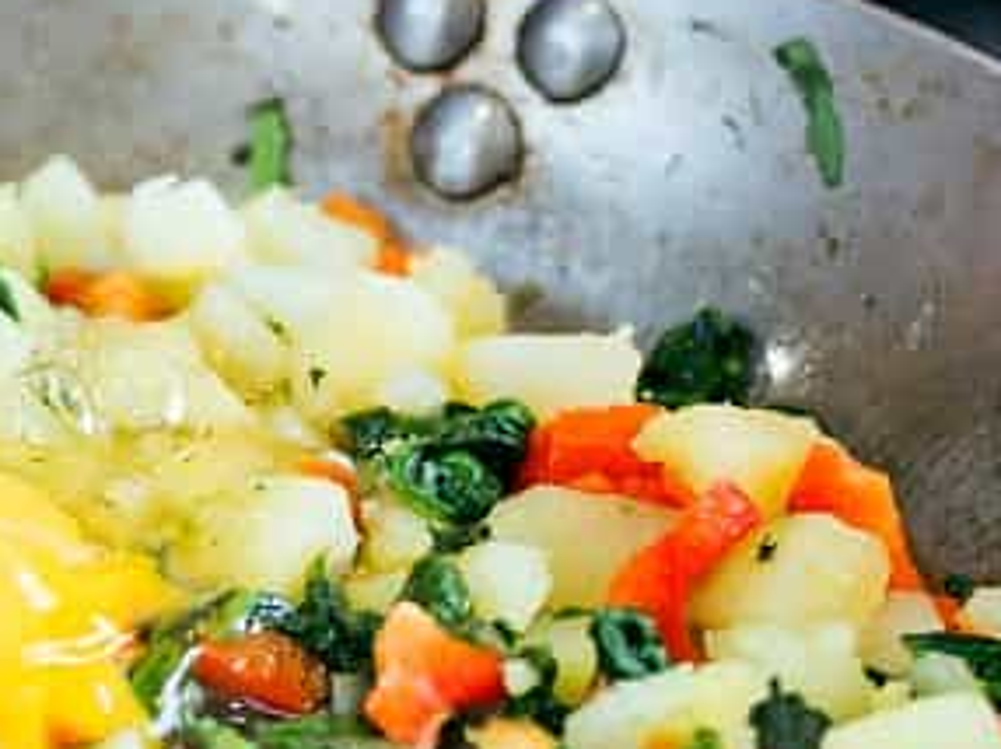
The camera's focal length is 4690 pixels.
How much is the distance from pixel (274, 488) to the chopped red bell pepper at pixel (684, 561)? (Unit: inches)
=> About 1.8 inches
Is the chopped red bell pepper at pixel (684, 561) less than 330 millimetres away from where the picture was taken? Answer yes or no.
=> No
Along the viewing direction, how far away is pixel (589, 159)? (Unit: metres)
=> About 0.580 metres
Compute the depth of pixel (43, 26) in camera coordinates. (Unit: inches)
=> About 23.3 inches
